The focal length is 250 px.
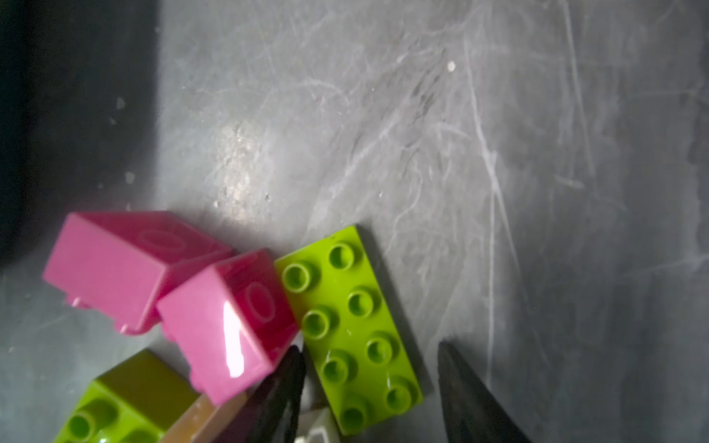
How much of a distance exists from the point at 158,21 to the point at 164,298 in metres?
0.099

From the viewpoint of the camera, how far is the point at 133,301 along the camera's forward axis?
0.075 meters

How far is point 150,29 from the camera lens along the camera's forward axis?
10.1 cm

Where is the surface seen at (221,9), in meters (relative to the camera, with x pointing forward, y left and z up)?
(0.098, 0.051, 0.077)

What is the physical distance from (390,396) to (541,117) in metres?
0.110

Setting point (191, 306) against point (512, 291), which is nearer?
point (191, 306)

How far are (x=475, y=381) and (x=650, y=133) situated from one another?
0.107m

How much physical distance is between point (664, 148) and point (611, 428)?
0.102 metres

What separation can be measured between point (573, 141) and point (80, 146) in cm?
19.1

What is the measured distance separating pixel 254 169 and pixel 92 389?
8.5cm

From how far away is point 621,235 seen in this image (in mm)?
90

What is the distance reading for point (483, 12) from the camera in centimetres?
9.0

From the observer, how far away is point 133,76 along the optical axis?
0.102 m

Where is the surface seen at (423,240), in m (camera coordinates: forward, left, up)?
(0.097, -0.027, -0.007)

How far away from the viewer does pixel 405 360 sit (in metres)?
0.089

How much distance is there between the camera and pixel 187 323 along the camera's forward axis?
7.4 centimetres

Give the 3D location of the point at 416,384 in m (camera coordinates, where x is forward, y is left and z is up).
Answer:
(0.090, -0.022, -0.053)

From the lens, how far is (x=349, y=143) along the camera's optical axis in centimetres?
9.7

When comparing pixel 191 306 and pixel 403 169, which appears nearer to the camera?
pixel 191 306

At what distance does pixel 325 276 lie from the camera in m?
0.090
